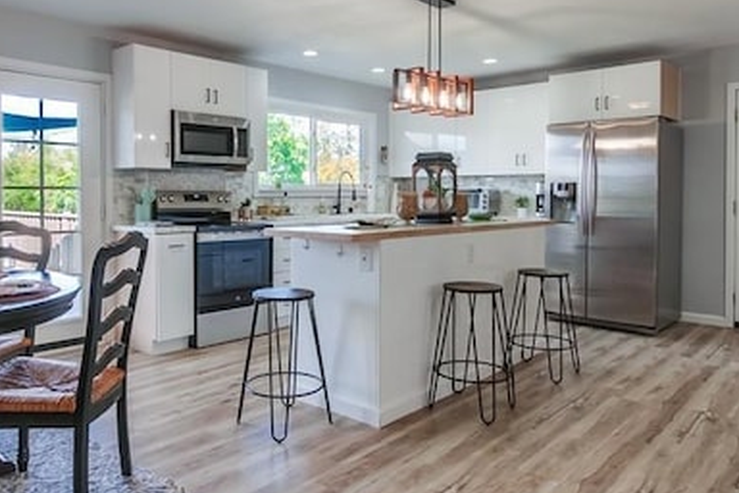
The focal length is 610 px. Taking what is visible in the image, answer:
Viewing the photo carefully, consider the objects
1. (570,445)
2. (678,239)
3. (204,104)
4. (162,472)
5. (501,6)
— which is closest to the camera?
(162,472)

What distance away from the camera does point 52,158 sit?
420 cm

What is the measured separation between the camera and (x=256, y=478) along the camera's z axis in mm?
2553

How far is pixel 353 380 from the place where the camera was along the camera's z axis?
3.26 m

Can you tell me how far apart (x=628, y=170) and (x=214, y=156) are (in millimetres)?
3423

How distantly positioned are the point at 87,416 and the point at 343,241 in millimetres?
1437

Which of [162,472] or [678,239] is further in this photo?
[678,239]

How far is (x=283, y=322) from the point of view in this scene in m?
5.21

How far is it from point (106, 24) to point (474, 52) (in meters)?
3.04

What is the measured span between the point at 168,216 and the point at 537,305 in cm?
288

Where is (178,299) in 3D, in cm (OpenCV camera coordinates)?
(-140, 38, 440)

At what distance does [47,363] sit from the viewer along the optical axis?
2.34 m

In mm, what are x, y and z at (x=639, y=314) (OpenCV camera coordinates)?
(2188, 541, 5284)

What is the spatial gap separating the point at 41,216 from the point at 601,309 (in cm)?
454

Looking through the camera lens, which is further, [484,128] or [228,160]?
[484,128]

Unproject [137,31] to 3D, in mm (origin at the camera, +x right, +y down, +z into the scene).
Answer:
(-1794, -1657, 4509)

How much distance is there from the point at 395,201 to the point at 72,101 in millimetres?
3912

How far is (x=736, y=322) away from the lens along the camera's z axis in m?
5.59

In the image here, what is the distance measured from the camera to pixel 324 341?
3.38 metres

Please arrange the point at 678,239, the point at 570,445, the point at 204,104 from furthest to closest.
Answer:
the point at 678,239
the point at 204,104
the point at 570,445

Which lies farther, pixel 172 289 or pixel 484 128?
pixel 484 128

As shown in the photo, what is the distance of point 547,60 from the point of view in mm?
5762

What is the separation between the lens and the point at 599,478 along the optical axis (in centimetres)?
270
